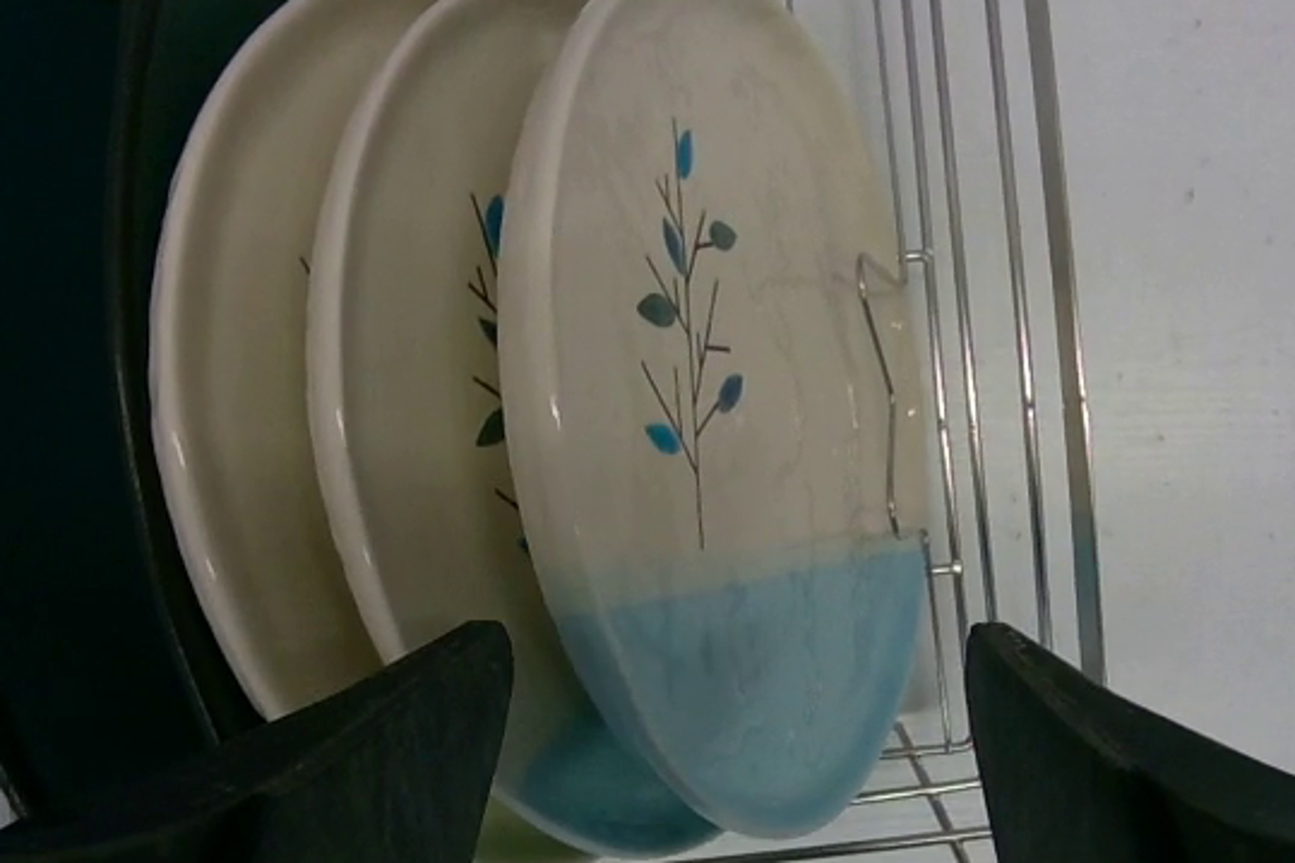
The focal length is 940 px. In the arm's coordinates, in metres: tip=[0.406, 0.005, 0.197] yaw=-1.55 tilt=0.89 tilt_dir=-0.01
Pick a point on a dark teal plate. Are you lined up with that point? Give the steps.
Dark teal plate: at (70, 405)
Spot straight below the gripper: (734, 613)
Offset right in the picture ~ -0.112 m
Offset up in the picture ~ 0.039 m
Picture right, in the arm's axes = (cos(yaw), sin(yaw)) = (cos(-1.55), sin(-1.55)) = (0.021, -1.000)
Picture up, in the arm's axes = (-sin(yaw), cos(yaw)) = (1.000, 0.021)
Move = offset right * picture right + offset up * picture up = -0.112 * (0.021, -1.000) + 0.039 * (1.000, 0.021) = (0.037, 0.113) m
New position = tip + move = (0.406, 0.005) + (0.037, 0.113) = (0.443, 0.118) m
Length of the move = sqrt(0.037**2 + 0.113**2) = 0.119 m
Lined up (within 0.02 m)? 0.119 >= 0.02, so no
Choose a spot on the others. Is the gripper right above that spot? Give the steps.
Others: at (260, 356)
Spot straight below the gripper: (734, 613)
Offset right in the picture ~ -0.078 m
Offset up in the picture ~ 0.046 m
Picture right, in the arm's axes = (cos(yaw), sin(yaw)) = (cos(-1.55), sin(-1.55)) = (0.021, -1.000)
Picture up, in the arm's axes = (-sin(yaw), cos(yaw)) = (1.000, 0.021)
Move = offset right * picture right + offset up * picture up = -0.078 * (0.021, -1.000) + 0.046 * (1.000, 0.021) = (0.044, 0.079) m
New position = tip + move = (0.406, 0.005) + (0.044, 0.079) = (0.450, 0.084) m
Length of the move = sqrt(0.044**2 + 0.079**2) = 0.090 m
Lined up (within 0.02 m)? 0.090 >= 0.02, so no
